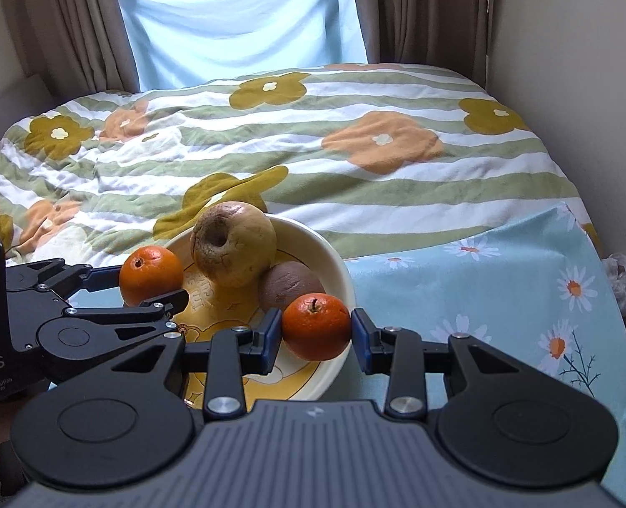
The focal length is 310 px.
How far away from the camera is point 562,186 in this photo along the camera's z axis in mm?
499

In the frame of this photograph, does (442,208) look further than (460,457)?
Yes

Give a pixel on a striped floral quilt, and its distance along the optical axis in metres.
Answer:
[310,144], 0.715 metres

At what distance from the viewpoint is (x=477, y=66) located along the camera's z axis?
989 mm

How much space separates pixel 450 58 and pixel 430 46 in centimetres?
10.7

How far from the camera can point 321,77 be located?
915mm

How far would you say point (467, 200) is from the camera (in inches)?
21.24

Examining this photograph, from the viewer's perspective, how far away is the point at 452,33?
954 mm

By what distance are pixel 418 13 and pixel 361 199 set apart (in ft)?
3.239

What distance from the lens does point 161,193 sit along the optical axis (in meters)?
0.676

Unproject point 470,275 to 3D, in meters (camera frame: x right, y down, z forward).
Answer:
(0.144, 0.020, 0.258)

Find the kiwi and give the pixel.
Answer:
[292,288]

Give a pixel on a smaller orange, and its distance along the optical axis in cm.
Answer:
(317,326), 12.5 cm

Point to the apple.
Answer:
[233, 244]

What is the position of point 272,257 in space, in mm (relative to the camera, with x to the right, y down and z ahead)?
(-32, 3, 245)

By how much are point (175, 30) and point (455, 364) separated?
1.602m

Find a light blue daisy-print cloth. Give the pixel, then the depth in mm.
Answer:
[498,286], 247 mm

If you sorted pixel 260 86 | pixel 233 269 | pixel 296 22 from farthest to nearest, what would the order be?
pixel 296 22, pixel 260 86, pixel 233 269

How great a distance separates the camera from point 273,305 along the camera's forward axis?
0.221 meters

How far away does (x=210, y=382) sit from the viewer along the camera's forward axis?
0.067 meters

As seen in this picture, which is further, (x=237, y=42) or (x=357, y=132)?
(x=237, y=42)

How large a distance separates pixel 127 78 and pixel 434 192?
1499 millimetres
